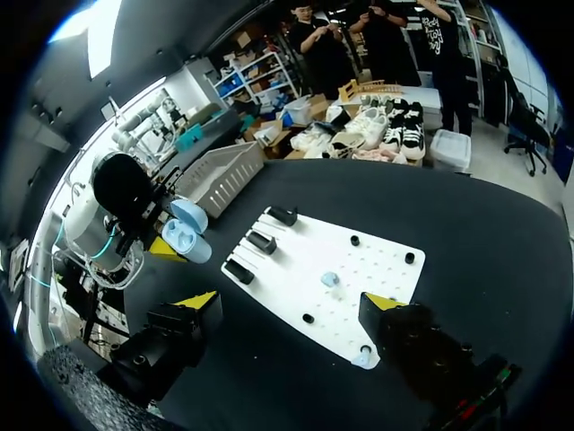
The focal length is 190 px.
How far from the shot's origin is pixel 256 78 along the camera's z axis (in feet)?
9.381

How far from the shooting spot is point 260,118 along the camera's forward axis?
2973mm

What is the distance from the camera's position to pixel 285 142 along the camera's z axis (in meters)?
1.768

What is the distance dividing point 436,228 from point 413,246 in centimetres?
5.0

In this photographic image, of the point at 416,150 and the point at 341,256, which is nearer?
the point at 341,256

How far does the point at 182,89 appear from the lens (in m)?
3.079

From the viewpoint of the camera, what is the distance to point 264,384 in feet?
0.590

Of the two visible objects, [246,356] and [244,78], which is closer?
[246,356]

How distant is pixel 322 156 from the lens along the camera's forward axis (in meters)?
0.774

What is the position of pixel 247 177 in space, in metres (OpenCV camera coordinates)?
(-0.121, -0.135, 0.511)

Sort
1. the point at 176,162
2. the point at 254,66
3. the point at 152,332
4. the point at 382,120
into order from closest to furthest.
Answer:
the point at 152,332, the point at 382,120, the point at 176,162, the point at 254,66

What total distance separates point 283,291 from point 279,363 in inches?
4.03

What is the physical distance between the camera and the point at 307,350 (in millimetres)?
195

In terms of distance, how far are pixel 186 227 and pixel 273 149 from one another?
5.810ft

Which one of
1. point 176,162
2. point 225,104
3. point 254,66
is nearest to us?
point 176,162

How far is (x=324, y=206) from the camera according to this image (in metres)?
0.334

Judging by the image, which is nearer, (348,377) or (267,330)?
(348,377)

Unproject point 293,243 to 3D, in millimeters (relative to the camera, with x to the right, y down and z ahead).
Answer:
(4, 29, 299)

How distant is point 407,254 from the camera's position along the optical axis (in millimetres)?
198

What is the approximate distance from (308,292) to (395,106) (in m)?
1.122

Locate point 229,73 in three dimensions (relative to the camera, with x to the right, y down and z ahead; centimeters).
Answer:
(-139.5, -343.3, 307.4)

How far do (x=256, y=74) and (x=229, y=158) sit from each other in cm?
339.9

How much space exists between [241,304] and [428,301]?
265mm
